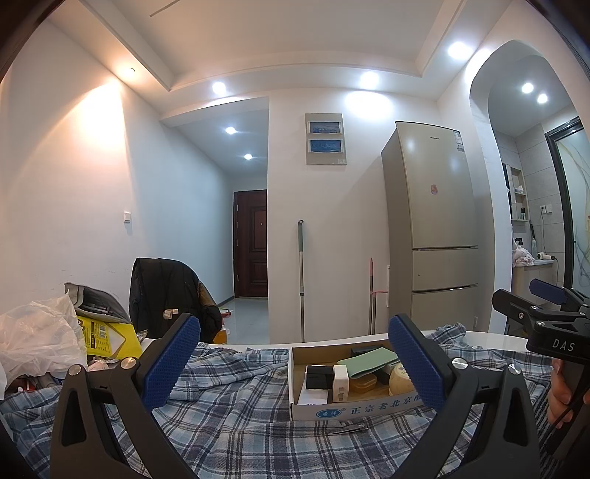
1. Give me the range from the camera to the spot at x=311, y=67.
Its depth is about 1.5 m.
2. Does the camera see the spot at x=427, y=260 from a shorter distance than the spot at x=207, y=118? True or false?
true
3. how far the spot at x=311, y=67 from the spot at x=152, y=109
roughly 1.7 m
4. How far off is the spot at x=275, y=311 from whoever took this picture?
I'd estimate 1.7 m.
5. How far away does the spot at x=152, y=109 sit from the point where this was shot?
1.7 m, roughly.
